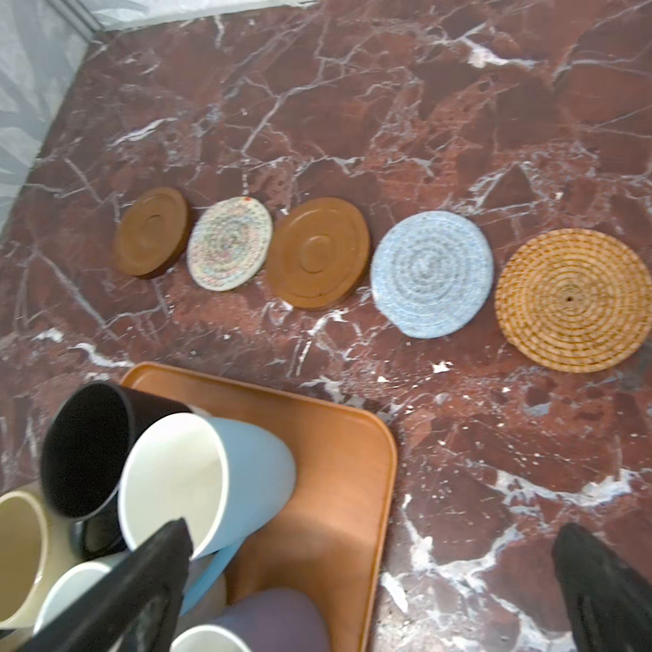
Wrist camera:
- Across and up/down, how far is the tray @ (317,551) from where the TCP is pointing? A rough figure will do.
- Left 4 cm, then down 19 cm
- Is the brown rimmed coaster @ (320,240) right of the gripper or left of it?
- Left
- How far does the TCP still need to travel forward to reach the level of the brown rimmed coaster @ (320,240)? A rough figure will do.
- About 30 cm
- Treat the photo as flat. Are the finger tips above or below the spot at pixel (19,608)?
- Above
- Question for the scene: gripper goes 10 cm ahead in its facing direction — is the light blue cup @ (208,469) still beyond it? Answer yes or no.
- Yes
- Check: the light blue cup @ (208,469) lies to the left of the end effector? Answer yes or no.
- Yes
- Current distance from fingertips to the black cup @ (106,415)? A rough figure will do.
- About 29 cm
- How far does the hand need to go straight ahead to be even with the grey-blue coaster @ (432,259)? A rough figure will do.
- About 25 cm
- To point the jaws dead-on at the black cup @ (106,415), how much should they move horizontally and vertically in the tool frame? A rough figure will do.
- Left 20 cm, then down 10 cm
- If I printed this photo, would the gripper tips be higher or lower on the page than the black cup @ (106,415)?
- Lower
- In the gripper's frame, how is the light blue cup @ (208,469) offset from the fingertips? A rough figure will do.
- Left 12 cm, then down 14 cm, then forward 15 cm
